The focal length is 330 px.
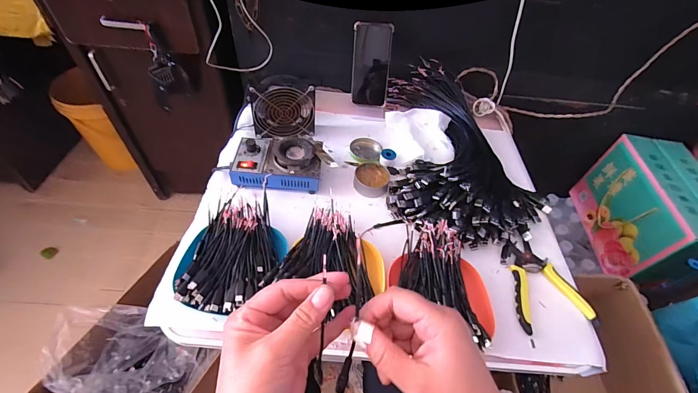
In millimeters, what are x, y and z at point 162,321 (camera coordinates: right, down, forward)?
(-236, 159, 413)

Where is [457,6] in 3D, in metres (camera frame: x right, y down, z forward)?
(0.349, -0.608, 1.046)

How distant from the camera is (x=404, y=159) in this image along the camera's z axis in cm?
63.5

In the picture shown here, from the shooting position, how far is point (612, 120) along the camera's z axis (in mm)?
808

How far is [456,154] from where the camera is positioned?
648 mm

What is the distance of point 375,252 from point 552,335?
0.262 m

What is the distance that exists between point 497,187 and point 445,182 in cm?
10.0

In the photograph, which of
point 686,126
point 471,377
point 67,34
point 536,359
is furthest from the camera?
point 686,126

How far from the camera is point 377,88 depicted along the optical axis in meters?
0.706

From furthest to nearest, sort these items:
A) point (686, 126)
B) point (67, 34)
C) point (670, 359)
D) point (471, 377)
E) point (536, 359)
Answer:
point (686, 126)
point (67, 34)
point (670, 359)
point (536, 359)
point (471, 377)

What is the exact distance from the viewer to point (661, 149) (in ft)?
2.641

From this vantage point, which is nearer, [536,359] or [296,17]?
[536,359]

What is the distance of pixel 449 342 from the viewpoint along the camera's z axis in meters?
0.226

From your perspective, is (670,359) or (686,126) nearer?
(670,359)

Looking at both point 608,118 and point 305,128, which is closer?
point 305,128

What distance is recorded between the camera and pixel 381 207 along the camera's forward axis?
22.32 inches

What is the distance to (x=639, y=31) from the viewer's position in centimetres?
69.7

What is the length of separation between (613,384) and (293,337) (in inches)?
30.34

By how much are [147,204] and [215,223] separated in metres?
0.800

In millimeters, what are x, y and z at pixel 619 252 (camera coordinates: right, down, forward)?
(666, 137, 802)

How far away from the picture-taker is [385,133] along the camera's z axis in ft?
2.252

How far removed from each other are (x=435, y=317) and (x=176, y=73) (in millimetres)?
801

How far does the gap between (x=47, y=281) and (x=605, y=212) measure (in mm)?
1561
